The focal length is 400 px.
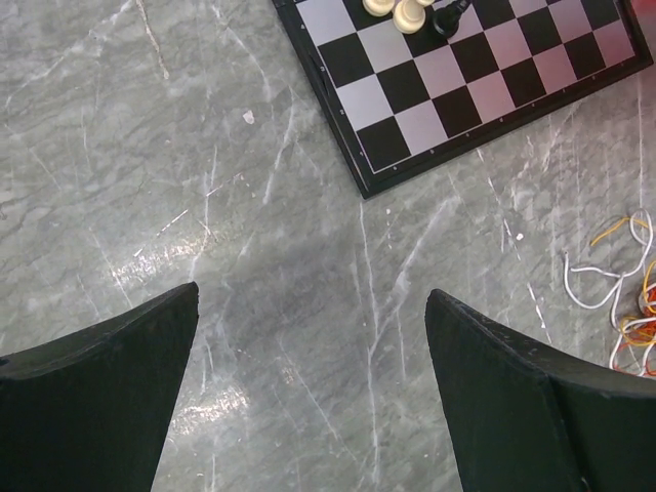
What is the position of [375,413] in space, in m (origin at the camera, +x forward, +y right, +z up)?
(0.329, 0.040, -0.136)

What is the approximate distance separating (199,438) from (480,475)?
0.852ft

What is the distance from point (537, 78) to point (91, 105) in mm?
363

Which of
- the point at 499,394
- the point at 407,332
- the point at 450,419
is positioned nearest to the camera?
the point at 499,394

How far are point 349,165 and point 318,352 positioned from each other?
14.9 centimetres

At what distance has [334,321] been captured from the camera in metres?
0.324

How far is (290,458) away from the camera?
314mm

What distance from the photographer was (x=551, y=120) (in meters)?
0.373

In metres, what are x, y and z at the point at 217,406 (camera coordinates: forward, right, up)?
(0.304, -0.083, -0.120)

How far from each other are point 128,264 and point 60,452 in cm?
24.1

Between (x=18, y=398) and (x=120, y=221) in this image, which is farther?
(x=120, y=221)

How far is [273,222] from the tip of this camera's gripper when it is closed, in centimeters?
17.5

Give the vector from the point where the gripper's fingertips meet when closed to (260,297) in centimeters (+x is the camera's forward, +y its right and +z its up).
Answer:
(16.3, -4.5, -2.1)

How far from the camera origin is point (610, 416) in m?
0.052

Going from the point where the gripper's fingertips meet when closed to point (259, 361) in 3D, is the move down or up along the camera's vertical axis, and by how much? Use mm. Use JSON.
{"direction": "down", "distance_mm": 70}

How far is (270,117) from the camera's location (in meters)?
0.318

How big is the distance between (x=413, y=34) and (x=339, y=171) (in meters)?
0.126

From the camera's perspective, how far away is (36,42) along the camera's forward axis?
28.4 centimetres

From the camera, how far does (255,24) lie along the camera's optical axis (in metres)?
0.317

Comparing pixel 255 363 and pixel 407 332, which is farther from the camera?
pixel 407 332

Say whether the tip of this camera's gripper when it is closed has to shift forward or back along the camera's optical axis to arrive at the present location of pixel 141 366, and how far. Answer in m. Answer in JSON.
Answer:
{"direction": "back", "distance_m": 0.045}

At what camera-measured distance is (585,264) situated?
376mm

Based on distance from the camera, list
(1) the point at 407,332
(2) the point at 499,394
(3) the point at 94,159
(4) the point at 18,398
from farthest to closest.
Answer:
(1) the point at 407,332
(3) the point at 94,159
(2) the point at 499,394
(4) the point at 18,398

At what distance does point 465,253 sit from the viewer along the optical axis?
350 mm

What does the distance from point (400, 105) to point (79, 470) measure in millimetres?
307

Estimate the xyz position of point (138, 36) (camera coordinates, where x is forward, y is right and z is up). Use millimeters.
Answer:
(298, -141, 160)

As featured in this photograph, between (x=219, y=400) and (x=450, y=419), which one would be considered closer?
(x=450, y=419)
